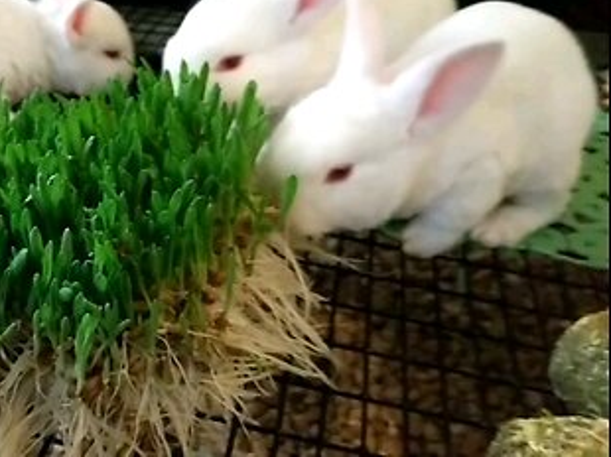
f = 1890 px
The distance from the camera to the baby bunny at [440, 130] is 91.5 centimeters.
